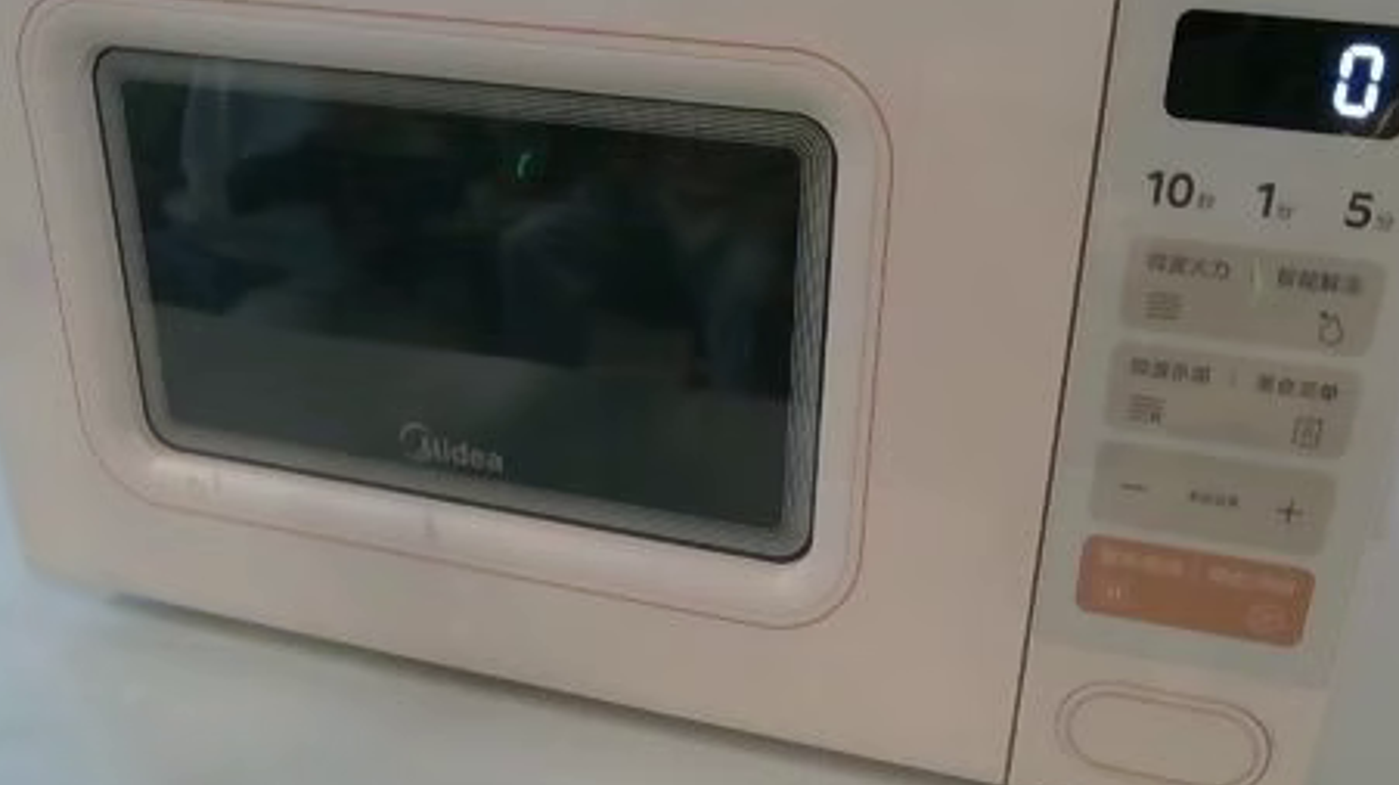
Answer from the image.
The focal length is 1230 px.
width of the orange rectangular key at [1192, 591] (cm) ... 2.2
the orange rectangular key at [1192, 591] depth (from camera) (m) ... 0.322
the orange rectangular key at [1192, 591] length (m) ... 0.059
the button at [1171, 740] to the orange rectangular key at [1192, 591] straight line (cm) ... 4.7
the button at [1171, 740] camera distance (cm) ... 34.0
